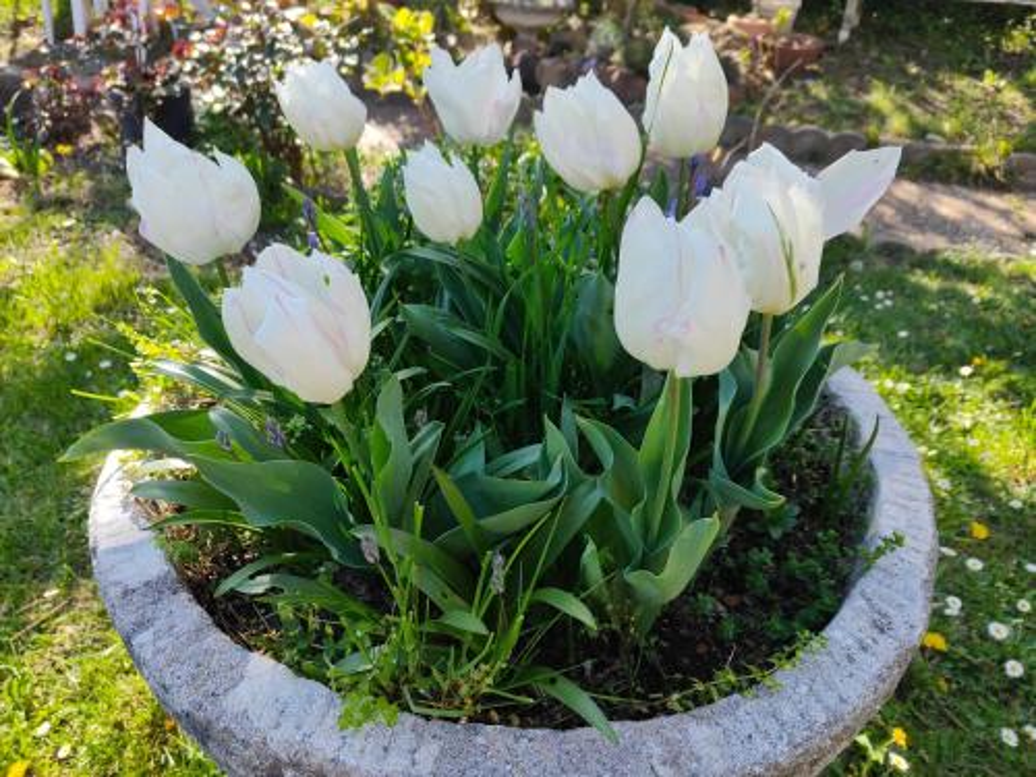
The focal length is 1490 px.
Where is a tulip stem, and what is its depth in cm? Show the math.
Pixel: (759, 378)
Edge pixels: (742, 452), (769, 313)
Apparent size = √((769 − 742)² + (452 − 313)²) = 142 px
Actual size ≈ 8.4 cm
Depth = focal length × actual size ÷ apparent size = 1490 × 8.4 ÷ 142 = 88.1 cm
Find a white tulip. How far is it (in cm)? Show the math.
Pixel: (790, 216)
Edge pixels: (734, 253), (898, 150)
Apparent size = √((898 − 734)² + (253 − 150)²) = 194 px
Actual size ≈ 9.8 cm
Depth = focal length × actual size ÷ apparent size = 1490 × 9.8 ÷ 194 = 75.3 cm
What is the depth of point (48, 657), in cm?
124.1
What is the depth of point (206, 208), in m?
0.858
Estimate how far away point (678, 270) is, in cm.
71.8
